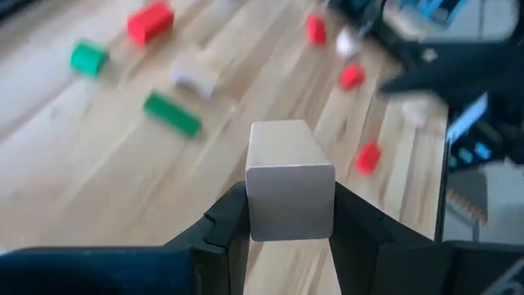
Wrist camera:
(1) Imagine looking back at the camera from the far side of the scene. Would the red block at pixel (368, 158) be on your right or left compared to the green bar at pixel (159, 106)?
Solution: Left.
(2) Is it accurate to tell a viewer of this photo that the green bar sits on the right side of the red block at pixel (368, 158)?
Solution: No.
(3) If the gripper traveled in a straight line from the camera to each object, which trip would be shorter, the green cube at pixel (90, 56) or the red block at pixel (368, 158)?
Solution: The green cube.
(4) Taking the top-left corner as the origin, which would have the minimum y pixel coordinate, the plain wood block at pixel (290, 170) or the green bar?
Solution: The green bar.
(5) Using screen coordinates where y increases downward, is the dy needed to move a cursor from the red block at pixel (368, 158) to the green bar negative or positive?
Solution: Negative.
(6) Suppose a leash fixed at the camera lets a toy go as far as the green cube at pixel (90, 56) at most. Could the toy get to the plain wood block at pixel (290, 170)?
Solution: Yes.
